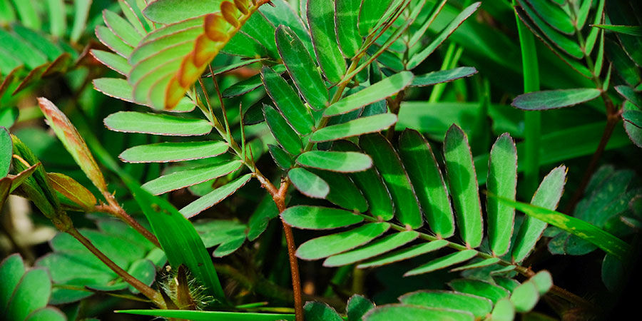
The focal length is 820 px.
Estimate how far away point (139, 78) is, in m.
0.059
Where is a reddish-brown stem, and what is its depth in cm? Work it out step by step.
Pixel: (118, 269)
Edges: (67, 229), (164, 305)
Span in the image = sqrt((164 - 67)^2 + (305 - 229)^2) = 123 px
Actual span: about 1.1 cm
Distance = focal length * actual span / span in the image = 820 * 1.1 / 123 = 7.3 cm
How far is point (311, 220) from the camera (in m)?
0.070
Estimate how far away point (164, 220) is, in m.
0.072
